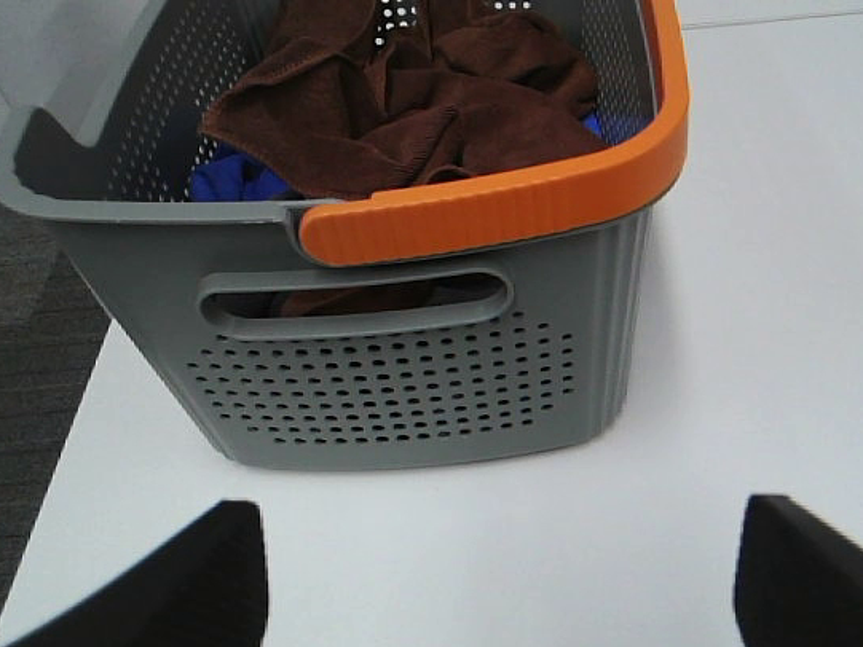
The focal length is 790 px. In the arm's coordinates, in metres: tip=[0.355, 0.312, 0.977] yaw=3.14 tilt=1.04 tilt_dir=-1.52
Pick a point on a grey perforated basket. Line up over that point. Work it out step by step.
Grey perforated basket: pixel (514, 370)
Where the gripper would land: below the picture
Offset right in the picture ≈ -0.003 m
Offset up in the picture ≈ 0.161 m
Picture right, in the arm's axes = (cos(yaw), sin(yaw)) = (cos(3.14), sin(3.14)) = (-1.000, 0.002)
Picture up, in the arm's axes = (-sin(yaw), cos(yaw)) = (-0.002, -1.000)
Move = offset right * picture right + offset up * picture up = -0.003 * (-1.000, 0.002) + 0.161 * (-0.002, -1.000) = (0.003, -0.161) m
Target = tip + move = (0.355, 0.312) + (0.003, -0.161) = (0.358, 0.151) m
Distance to move = sqrt(0.003^2 + (-0.161)^2) = 0.161 m
Already lined up (within 0.02 m)? 0.161 >= 0.02, so no
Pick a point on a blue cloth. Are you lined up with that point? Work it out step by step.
Blue cloth: pixel (235, 176)
Where the gripper would land: below the picture
Offset right in the picture ≈ -0.164 m
Offset up in the picture ≈ 0.314 m
Picture right, in the arm's axes = (cos(yaw), sin(yaw)) = (cos(3.14), sin(3.14)) = (-1.000, 0.002)
Picture up, in the arm's axes = (-sin(yaw), cos(yaw)) = (-0.002, -1.000)
Move = offset right * picture right + offset up * picture up = -0.164 * (-1.000, 0.002) + 0.314 * (-0.002, -1.000) = (0.163, -0.314) m
Target = tip + move = (0.355, 0.312) + (0.163, -0.314) = (0.518, -0.002) m
Distance to move = sqrt(0.163^2 + (-0.314)^2) = 0.354 m
Lined up (within 0.02 m)? 0.354 >= 0.02, so no
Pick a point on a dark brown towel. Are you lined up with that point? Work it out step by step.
Dark brown towel: pixel (476, 91)
Where the gripper would land: below the picture
Offset right in the picture ≈ -0.024 m
Offset up in the picture ≈ 0.369 m
Picture right, in the arm's axes = (cos(yaw), sin(yaw)) = (cos(3.14), sin(3.14)) = (-1.000, 0.002)
Picture up, in the arm's axes = (-sin(yaw), cos(yaw)) = (-0.002, -1.000)
Move = offset right * picture right + offset up * picture up = -0.024 * (-1.000, 0.002) + 0.369 * (-0.002, -1.000) = (0.023, -0.369) m
Target = tip + move = (0.355, 0.312) + (0.023, -0.369) = (0.378, -0.057) m
Distance to move = sqrt(0.023^2 + (-0.369)^2) = 0.370 m
Lined up (within 0.02 m)? 0.370 >= 0.02, so no
